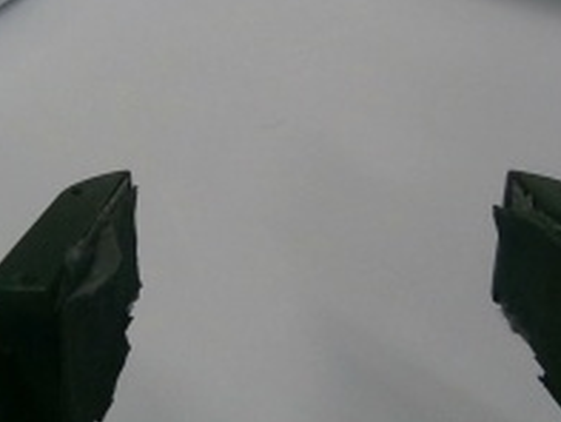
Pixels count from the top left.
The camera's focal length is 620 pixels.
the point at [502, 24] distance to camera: 216 millimetres
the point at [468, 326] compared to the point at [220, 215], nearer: the point at [468, 326]
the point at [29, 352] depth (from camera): 70 millimetres
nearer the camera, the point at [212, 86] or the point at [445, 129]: the point at [445, 129]
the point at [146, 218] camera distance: 228 millimetres
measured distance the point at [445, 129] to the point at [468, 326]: 66 millimetres
